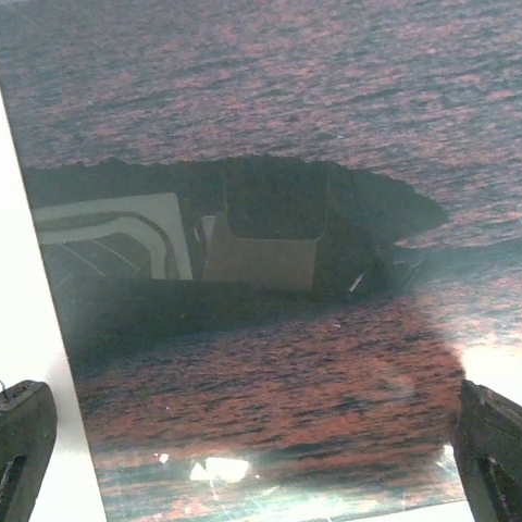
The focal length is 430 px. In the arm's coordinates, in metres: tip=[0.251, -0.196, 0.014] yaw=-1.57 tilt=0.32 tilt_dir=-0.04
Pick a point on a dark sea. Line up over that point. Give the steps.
Dark sea: pixel (450, 97)
Where the gripper would land: (252, 393)
Offset right in the image ≈ 0.042 m
Offset up in the image ≈ 0.069 m
Image right, in the arm's axes = (cos(yaw), sin(yaw)) = (cos(-1.57), sin(-1.57)) = (0.001, -1.000)
Image up, in the arm's axes = (-sin(yaw), cos(yaw)) = (1.000, 0.001)
Move = offset right · image right + offset up · image up = 0.042 · (0.001, -1.000) + 0.069 · (1.000, 0.001) = (0.069, -0.042) m
Goal = tip + move = (0.251, -0.196) + (0.069, -0.042) = (0.320, -0.238) m
Distance to move = √(0.069² + (-0.042)²) = 0.081 m
Lined up before the move (within 0.02 m)? 0.081 ≥ 0.02, so no
